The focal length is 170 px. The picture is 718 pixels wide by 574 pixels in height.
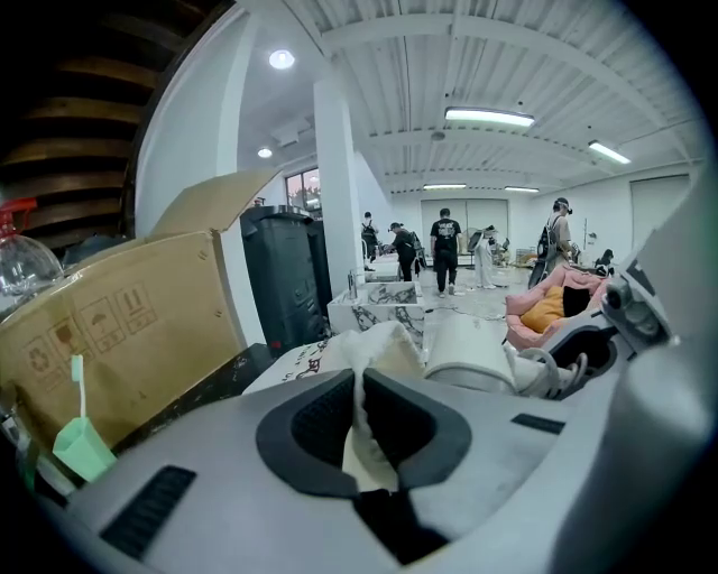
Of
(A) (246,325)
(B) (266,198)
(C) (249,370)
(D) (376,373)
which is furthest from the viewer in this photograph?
(B) (266,198)

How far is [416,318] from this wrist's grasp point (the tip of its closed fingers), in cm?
64.9

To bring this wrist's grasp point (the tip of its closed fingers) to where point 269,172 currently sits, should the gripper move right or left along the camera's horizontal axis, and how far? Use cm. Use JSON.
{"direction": "left", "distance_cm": 23.0}

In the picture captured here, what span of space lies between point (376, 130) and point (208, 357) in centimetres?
321.2

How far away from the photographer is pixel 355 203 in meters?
1.21

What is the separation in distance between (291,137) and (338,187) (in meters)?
5.24

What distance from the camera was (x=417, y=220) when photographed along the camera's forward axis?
5.16m

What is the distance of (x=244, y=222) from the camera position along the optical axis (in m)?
0.70

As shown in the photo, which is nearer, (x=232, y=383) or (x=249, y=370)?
(x=232, y=383)

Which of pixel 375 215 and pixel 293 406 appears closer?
pixel 293 406

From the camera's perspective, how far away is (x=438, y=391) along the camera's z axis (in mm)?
67

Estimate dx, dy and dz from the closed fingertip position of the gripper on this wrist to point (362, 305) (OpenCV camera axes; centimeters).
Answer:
(2.1, 2.7, 65.0)

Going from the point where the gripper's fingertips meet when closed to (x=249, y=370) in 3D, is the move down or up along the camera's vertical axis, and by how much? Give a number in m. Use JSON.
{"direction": "down", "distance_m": 0.122}

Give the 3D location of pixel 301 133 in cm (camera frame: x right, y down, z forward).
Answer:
(-165.8, -463.1, 393.5)

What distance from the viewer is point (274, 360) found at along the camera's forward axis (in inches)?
13.34

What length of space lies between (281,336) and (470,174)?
17.670ft

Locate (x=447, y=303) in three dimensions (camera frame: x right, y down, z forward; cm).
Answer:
(157.2, 27.2, 274.1)

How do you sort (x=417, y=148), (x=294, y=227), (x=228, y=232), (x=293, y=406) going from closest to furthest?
(x=293, y=406) < (x=228, y=232) < (x=294, y=227) < (x=417, y=148)

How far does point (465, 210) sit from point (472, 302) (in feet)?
12.70

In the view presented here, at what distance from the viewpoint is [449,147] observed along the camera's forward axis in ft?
8.09

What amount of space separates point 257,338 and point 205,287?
1.496 feet

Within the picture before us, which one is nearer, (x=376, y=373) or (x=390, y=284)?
(x=376, y=373)

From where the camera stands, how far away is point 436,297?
304.3 cm

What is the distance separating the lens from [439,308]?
8.437 feet

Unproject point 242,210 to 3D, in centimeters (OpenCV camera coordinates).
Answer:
(-23.4, -16.0, 29.4)

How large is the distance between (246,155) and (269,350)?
692.3 cm

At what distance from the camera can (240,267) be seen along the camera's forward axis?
567 millimetres
